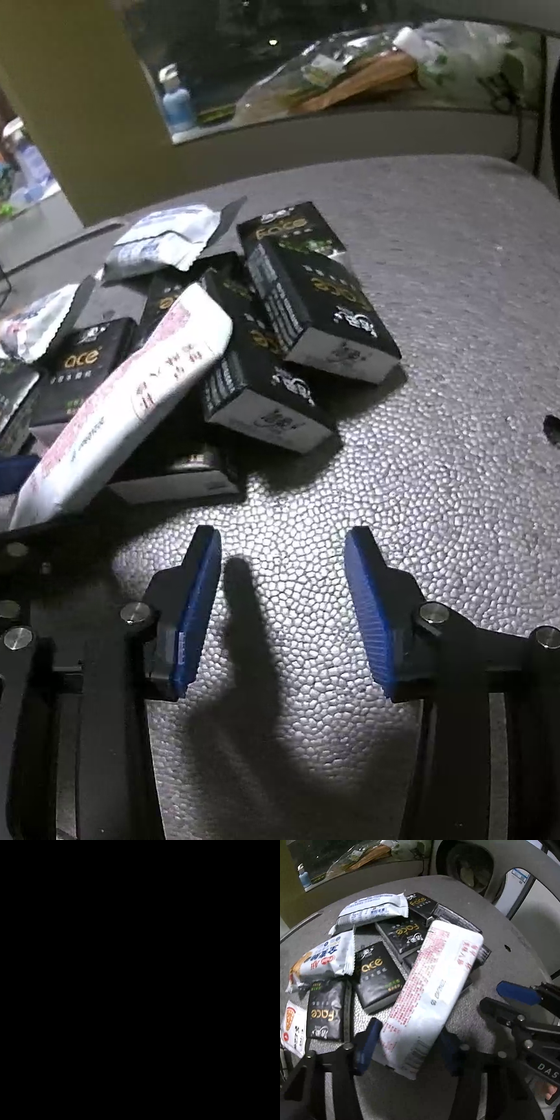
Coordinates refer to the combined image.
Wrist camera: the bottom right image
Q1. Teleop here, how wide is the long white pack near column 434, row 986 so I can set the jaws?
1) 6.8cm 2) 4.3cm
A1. 2)

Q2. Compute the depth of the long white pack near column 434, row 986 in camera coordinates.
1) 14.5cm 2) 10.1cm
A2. 2)

